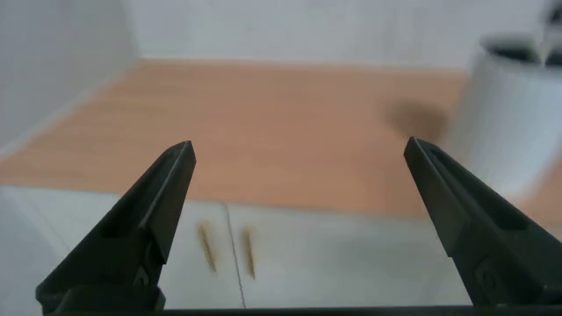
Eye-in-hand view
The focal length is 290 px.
(1) How far are the cabinet doors located at x=223, y=250 and pixel x=258, y=103 from each other?
A) 33.6 cm B) 19.6 cm
Solution: A)
(2) Guess how far pixel x=61, y=35 is from the lens.
A) 65.5 cm B) 23.8 cm C) 39.5 cm D) 14.4 cm
Solution: A)
(3) What depth would a depth sensor at the camera report for the cabinet doors located at x=223, y=250?
A) 115.6 cm B) 55.4 cm
Solution: B)
